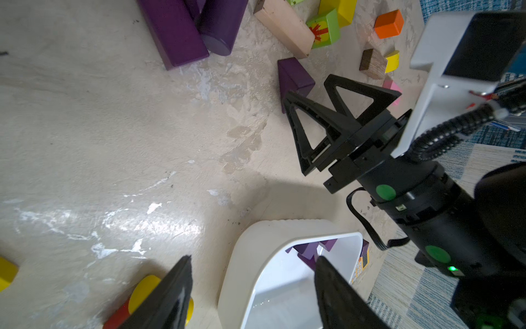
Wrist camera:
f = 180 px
Work out how the tool tip must move in its own frame to touch the purple bar at (181,48).
2.0 inches to the left, 3.7 inches up, 3.4 inches forward
how much further does the gripper need to advance to be level with the purple cube at (296,81)
approximately 6.1 inches
Would the jaws have to travel up or down in the wrist-cam image to be aimed directly at the purple cube at (296,81)?
up
How far across, left or right, is the purple cube at (296,81) from the jaws?
1.8 inches to the right
